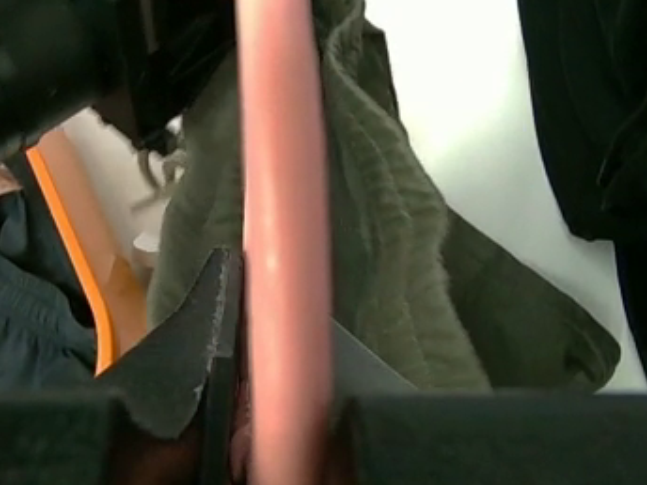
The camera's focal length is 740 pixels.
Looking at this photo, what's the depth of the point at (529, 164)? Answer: 22.4 in
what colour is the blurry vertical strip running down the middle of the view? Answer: pink
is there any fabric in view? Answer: Yes, there's fabric in view.
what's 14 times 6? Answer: 14 times 6 is 84.
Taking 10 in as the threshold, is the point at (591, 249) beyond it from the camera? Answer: yes
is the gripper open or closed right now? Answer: can't tell for sure
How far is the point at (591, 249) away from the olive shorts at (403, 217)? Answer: 13.5 in
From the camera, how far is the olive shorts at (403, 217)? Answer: 9.5 in
